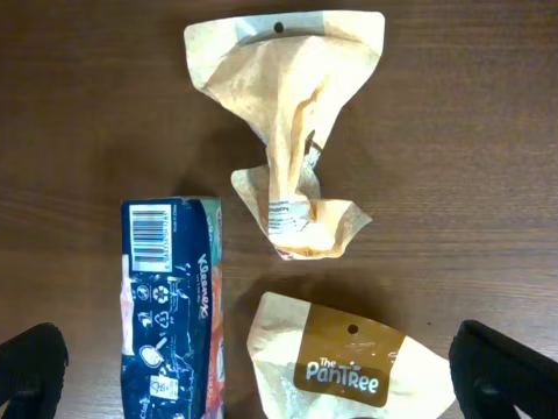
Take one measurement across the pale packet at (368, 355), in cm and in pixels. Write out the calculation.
Physical size ≈ 13.2 cm
Opposite edges: (250, 355), (437, 355)
Apparent size = 437 − 250 = 187 px
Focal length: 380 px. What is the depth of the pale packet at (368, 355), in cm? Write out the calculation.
Depth = focal length × physical size / apparent size = 380 × 13.2 / 187 = 26.8 cm
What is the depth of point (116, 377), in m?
0.344
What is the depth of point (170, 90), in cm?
33.2
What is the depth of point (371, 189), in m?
0.302
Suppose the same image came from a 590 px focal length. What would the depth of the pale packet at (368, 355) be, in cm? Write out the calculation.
Depth = focal length × physical size / apparent size = 590 × 13.2 / 187 = 41.6 cm
